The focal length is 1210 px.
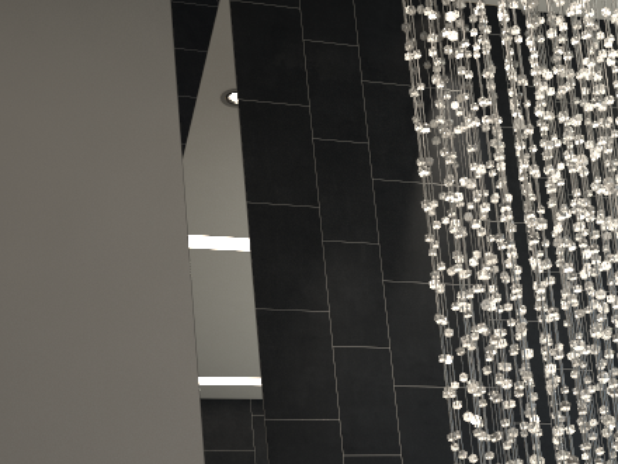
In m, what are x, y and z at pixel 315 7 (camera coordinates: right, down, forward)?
(0.05, -1.11, 6.92)

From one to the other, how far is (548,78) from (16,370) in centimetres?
275

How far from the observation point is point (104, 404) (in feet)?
18.5

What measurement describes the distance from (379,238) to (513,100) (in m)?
1.23

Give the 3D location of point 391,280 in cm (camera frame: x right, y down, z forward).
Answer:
(41, 24, 628)

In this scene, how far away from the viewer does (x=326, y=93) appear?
264 inches

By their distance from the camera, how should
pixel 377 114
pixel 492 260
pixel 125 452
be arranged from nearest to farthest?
pixel 492 260, pixel 125 452, pixel 377 114

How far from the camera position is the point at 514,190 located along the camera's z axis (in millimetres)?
6712

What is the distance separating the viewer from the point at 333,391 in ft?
19.4

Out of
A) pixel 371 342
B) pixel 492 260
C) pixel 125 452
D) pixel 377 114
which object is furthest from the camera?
pixel 377 114

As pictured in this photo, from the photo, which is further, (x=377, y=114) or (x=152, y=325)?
(x=377, y=114)

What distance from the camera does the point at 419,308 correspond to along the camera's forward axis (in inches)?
246

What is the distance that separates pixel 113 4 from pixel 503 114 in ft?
6.75

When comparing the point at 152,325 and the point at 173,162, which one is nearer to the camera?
the point at 152,325

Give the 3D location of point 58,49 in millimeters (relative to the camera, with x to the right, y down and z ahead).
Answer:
(-1177, -810, 6429)

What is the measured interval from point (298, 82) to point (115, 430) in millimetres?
2121

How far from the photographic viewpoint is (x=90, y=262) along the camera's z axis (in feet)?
19.5

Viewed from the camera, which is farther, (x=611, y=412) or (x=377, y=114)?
(x=377, y=114)

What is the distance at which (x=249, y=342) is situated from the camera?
594 cm

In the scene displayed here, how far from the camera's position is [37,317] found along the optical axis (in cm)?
576

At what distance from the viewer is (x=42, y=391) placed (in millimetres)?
5600

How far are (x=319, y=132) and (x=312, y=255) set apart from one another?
68cm

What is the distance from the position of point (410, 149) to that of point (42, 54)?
6.03 feet
